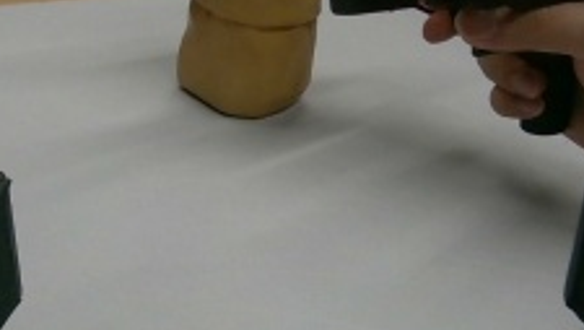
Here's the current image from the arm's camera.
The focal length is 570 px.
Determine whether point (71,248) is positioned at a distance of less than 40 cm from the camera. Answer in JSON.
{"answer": true}

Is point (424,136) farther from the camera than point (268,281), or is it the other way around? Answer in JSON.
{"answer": "point (424,136)"}

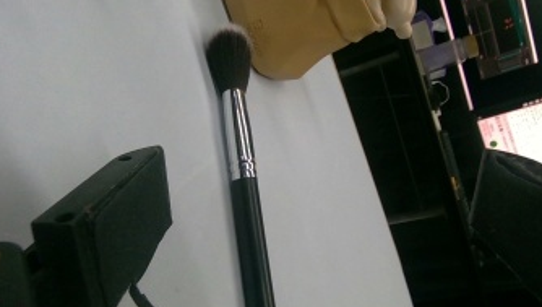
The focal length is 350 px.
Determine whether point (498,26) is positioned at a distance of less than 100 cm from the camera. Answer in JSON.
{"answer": false}

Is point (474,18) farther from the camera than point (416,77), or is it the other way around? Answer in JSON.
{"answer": "point (474,18)"}

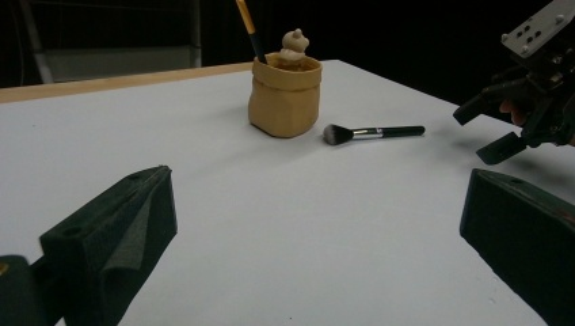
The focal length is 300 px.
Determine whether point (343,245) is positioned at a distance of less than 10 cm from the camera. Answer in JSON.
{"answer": false}

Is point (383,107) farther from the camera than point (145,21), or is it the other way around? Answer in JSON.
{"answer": "point (145,21)"}

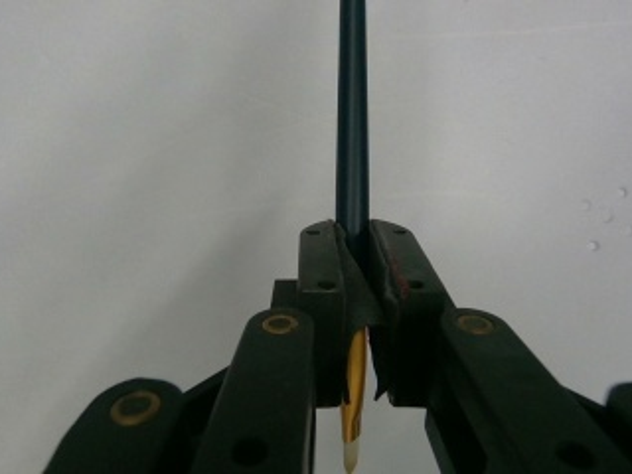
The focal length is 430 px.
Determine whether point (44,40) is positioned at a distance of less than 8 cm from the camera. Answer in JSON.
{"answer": false}

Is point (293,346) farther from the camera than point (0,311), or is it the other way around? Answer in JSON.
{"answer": "point (0,311)"}

